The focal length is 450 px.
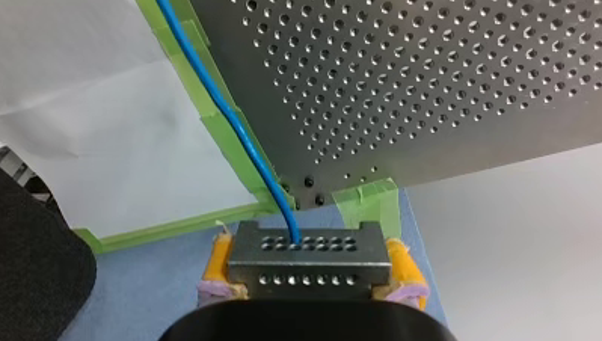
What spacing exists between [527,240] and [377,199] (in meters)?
0.304

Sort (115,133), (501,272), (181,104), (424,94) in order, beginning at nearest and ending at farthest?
(424,94) < (181,104) < (115,133) < (501,272)

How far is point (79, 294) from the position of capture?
0.613 m

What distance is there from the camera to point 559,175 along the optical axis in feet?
1.947

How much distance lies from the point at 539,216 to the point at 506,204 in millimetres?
54

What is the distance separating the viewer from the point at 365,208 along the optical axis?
0.517m

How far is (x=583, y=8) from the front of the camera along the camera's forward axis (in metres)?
0.353

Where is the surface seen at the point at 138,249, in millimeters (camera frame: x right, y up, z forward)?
(-242, -118, 674)

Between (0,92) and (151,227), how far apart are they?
22.3 centimetres

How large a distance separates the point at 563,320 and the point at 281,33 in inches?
26.77

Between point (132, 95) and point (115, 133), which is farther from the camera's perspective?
point (115, 133)

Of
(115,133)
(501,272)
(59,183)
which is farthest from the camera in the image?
(501,272)

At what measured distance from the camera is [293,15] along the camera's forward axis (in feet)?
1.235

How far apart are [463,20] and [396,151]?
14.2 centimetres

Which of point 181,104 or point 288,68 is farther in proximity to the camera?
point 181,104

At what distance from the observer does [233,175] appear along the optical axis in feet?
1.665

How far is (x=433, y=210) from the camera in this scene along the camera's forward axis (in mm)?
638

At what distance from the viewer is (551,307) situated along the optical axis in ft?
2.468

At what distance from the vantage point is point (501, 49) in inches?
14.97

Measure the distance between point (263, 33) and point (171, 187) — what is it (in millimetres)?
230

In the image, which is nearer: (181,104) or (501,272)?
(181,104)

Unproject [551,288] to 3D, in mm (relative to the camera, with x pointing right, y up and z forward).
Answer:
(414, -196, 747)

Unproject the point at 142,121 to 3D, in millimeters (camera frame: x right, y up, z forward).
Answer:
(-162, 50, 468)
